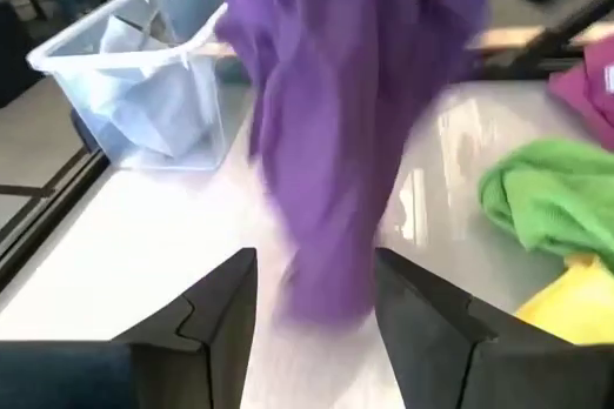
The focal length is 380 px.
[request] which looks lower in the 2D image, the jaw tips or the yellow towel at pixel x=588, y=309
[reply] The yellow towel at pixel x=588, y=309 is lower in the 2D image.
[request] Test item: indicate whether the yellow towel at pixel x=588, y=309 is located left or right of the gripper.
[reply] It's right for the yellow towel at pixel x=588, y=309.
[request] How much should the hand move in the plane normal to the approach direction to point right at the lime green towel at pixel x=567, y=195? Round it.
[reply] Move 19 cm to the right and 3 cm down.
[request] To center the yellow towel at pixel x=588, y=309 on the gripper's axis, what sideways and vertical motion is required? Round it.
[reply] The in-plane displacement from the gripper axis to the yellow towel at pixel x=588, y=309 amounts to 18 cm to the right and 9 cm down.
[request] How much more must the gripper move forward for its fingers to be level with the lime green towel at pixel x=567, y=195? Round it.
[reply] Roughly 16 cm ahead of the tips.
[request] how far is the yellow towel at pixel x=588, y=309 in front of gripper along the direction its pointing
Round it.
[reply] 11 cm from the fingertips.
